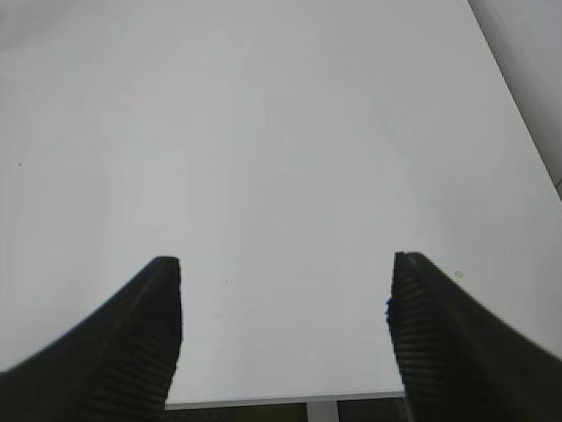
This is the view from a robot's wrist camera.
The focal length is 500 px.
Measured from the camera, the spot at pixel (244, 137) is 45.2cm away.
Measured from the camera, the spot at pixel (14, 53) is 48.0cm away.
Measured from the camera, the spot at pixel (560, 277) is 40.5cm away.
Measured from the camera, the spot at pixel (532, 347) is 8.0cm away.
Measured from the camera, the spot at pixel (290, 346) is 35.4cm away.
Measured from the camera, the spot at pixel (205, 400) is 33.0cm away.
